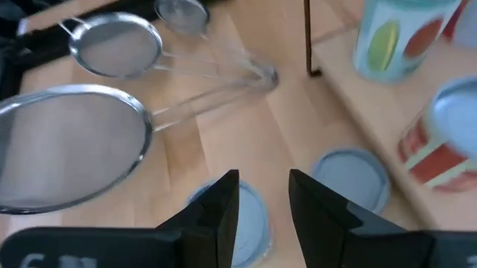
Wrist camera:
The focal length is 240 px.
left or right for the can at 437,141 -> To bring the tool in line with the can at 437,141, nudge it right.
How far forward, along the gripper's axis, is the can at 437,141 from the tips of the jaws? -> Looking down the gripper's axis, the fingertips are behind the can at 437,141 by 4.8 centimeters.
